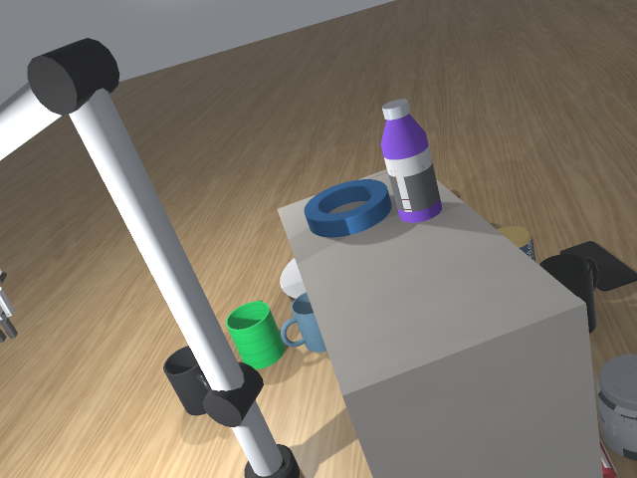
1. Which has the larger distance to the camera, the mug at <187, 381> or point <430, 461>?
the mug at <187, 381>
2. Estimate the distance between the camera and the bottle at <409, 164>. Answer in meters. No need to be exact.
0.65 m
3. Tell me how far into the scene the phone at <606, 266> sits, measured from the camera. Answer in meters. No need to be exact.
0.98 m
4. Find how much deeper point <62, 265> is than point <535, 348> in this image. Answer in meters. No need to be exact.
1.28 m
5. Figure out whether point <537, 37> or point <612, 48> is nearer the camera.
point <612, 48>
